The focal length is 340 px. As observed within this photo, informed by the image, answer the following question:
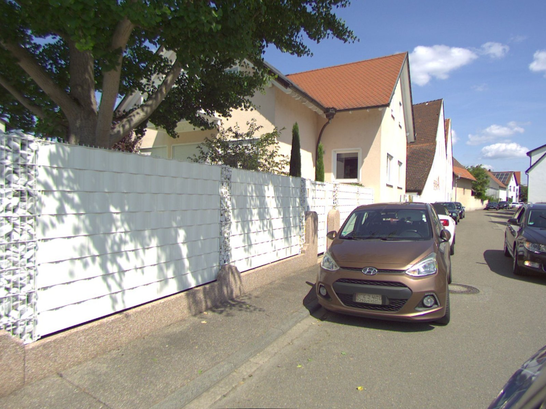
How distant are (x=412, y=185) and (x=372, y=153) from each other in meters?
12.2

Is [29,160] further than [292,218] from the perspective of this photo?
No

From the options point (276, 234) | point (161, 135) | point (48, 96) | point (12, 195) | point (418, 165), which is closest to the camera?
point (12, 195)

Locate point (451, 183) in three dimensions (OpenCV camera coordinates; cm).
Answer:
(2114, -245, 4117)

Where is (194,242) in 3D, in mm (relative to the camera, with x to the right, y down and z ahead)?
(-1044, 483, 4445)

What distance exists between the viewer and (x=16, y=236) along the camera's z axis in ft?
8.50

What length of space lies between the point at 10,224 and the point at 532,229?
28.3ft

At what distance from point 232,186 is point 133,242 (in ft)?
6.45

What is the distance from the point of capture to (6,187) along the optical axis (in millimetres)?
2537

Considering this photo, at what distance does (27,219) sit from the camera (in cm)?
268

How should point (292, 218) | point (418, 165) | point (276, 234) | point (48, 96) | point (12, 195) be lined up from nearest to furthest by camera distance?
1. point (12, 195)
2. point (48, 96)
3. point (276, 234)
4. point (292, 218)
5. point (418, 165)

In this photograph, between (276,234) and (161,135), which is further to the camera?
(161,135)

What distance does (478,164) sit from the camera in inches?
2432

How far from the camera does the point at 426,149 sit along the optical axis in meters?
29.1

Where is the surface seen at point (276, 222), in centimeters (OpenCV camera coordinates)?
(7, 33, 656)

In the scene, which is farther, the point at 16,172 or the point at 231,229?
the point at 231,229

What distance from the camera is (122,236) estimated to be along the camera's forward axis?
11.5 ft

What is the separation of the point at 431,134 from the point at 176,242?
3094 cm

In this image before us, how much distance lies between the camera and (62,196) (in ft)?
9.71

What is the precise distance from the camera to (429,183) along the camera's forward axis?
26056 millimetres

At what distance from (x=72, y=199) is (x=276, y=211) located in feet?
13.1

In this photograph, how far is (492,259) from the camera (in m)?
8.76

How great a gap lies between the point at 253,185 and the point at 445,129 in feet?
112
